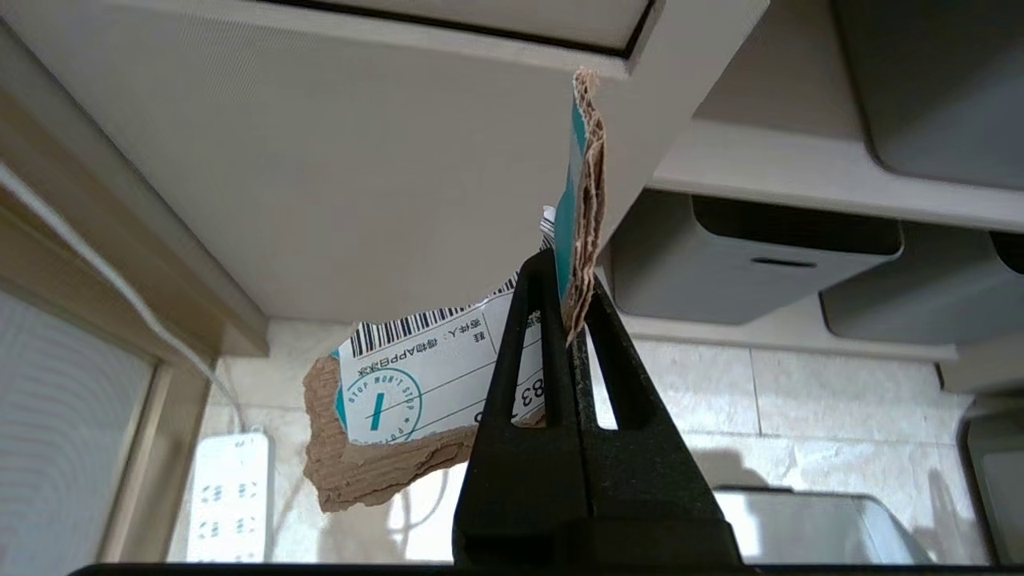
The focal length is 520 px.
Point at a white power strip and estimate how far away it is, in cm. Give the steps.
Location: (229, 518)
Edge pixels: (192, 495), (270, 500)
Apparent span = sqrt((270 - 192)**2 + (500 - 495)**2) = 78 px
Actual span ~ 10.0 cm
Depth = focal length * actual span / apparent span = 520 * 10.0 / 78 = 66.7 cm
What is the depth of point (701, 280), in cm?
66.3
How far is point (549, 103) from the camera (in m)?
0.334
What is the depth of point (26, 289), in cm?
41.6
